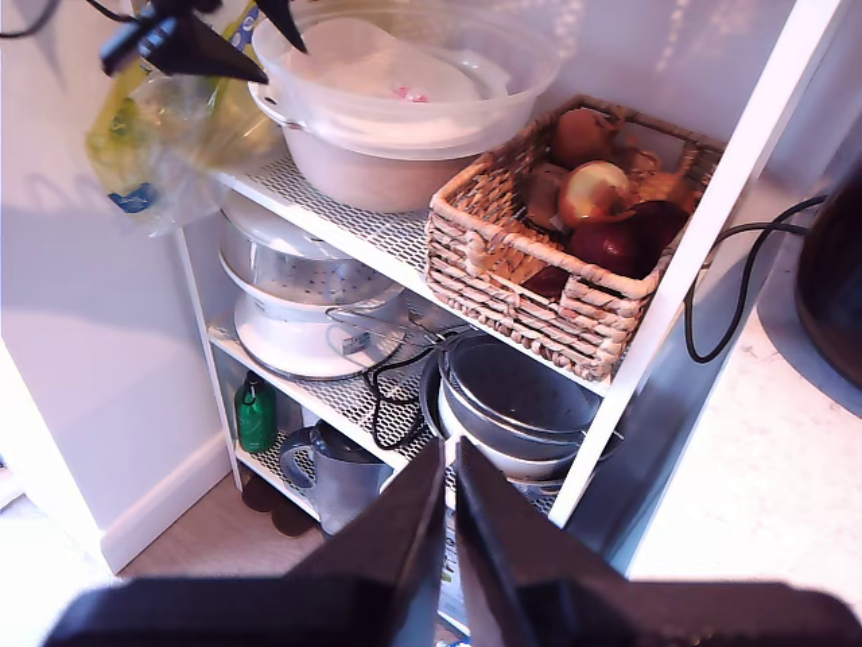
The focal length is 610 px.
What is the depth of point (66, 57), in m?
0.61
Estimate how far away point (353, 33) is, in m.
0.68
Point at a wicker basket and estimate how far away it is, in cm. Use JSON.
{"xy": [482, 250], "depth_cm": 50.3}
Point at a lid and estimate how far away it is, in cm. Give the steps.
Pixel: (252, 219)
Endpoints: (226, 205), (323, 260)
Apparent size = sqrt((323 - 226)^2 + (260 - 205)^2) = 112 px
Real size: about 14.3 cm
Distance = focal length * real size / apparent size = 610 * 14.3 / 112 = 77.9 cm
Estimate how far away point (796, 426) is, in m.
0.40
